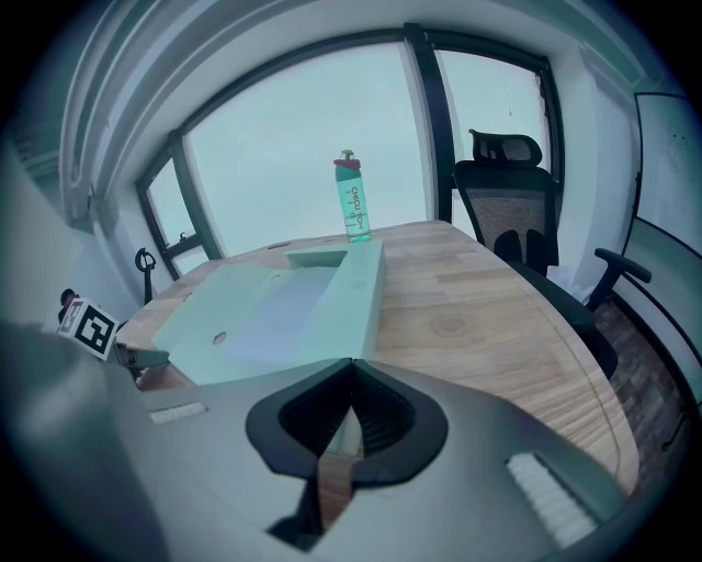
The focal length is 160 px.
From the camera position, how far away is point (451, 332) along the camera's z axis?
7.00 inches

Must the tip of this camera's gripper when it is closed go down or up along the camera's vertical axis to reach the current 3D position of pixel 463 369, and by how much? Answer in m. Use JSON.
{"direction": "down", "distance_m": 0.039}

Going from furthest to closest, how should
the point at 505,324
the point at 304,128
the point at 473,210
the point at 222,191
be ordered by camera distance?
1. the point at 222,191
2. the point at 304,128
3. the point at 473,210
4. the point at 505,324

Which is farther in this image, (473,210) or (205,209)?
(205,209)

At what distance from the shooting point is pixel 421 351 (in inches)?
6.55

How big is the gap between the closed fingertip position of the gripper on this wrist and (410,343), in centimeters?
10.7

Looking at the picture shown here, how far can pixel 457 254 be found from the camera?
0.334 m

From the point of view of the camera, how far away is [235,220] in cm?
100.6

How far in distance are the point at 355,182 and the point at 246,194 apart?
902 mm

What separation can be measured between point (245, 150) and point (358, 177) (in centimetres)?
90.7

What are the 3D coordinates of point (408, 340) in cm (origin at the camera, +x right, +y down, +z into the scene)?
(6.5, 7.4, 18.3)

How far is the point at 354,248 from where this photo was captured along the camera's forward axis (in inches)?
11.73

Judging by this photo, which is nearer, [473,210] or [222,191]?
[473,210]

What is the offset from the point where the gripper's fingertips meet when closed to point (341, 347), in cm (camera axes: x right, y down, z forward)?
(-0.3, 0.5, 2.5)

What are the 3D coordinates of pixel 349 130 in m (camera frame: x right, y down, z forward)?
(-0.022, -0.756, 0.678)

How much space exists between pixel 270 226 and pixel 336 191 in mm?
502

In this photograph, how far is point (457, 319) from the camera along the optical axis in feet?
0.623

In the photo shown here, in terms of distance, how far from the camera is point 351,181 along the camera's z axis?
1.381 ft

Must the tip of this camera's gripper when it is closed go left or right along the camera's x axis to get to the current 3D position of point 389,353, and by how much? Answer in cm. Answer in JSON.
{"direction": "right", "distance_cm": 4.7}

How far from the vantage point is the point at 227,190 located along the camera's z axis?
0.895 meters

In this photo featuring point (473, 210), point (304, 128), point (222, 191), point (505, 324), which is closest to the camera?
point (505, 324)

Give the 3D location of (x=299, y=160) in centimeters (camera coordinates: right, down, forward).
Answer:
(-29.7, -64.9, 77.9)

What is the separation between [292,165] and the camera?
79.3 centimetres

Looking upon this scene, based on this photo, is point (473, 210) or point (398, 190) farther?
point (398, 190)

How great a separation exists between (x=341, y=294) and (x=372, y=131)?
0.911 m

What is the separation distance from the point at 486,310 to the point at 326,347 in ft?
0.702

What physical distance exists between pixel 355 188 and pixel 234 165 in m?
0.986
